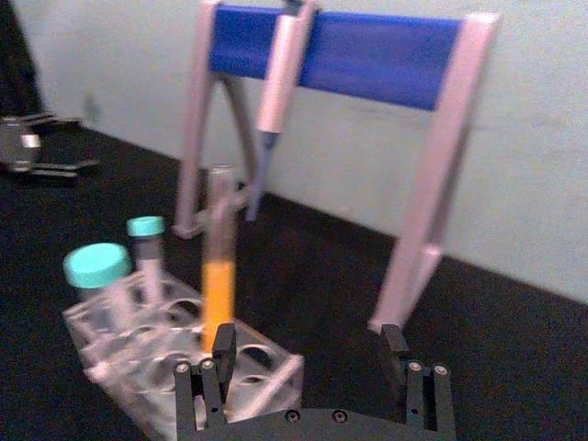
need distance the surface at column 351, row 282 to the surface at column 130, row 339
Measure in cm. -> 24.3
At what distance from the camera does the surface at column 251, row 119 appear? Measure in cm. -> 50.5
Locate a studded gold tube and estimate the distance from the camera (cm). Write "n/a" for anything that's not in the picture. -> n/a
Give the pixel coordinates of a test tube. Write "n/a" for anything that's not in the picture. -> column 219, row 266
